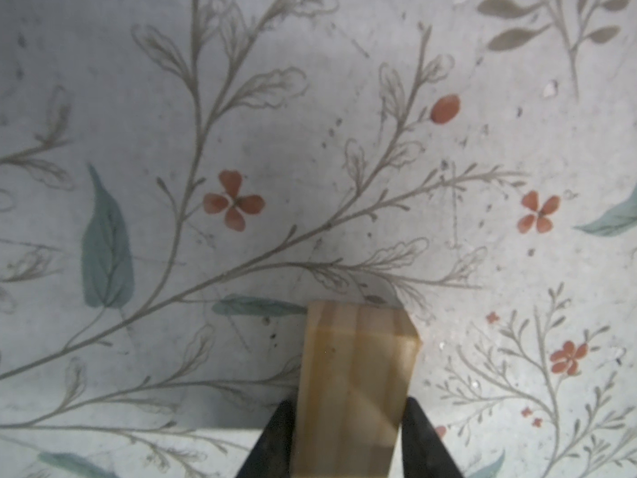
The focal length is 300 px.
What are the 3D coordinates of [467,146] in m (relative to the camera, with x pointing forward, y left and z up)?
(0.076, -0.039, 0.023)

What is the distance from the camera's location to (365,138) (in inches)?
3.01

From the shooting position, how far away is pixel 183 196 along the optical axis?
3.19 inches

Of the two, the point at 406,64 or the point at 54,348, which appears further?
the point at 54,348

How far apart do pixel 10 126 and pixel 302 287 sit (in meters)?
0.076

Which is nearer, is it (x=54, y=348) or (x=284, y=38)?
(x=284, y=38)

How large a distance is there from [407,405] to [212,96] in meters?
0.092

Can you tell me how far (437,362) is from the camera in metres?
0.093

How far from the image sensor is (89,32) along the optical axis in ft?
0.237

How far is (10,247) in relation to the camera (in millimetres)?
85

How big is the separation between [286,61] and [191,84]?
0.074ft

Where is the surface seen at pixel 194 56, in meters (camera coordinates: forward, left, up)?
(0.073, 0.028, 0.039)

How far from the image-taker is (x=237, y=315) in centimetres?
8.9

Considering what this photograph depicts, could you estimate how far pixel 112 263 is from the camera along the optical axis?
3.38 inches

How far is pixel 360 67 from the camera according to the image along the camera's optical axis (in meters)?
0.072

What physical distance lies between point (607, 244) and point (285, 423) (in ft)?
0.345

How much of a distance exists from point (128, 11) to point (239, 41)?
0.024m

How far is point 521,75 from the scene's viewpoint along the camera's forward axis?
7.2 cm

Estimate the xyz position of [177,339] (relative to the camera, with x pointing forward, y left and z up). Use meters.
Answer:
(0.091, 0.040, -0.027)

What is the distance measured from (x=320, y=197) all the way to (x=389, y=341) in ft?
0.128
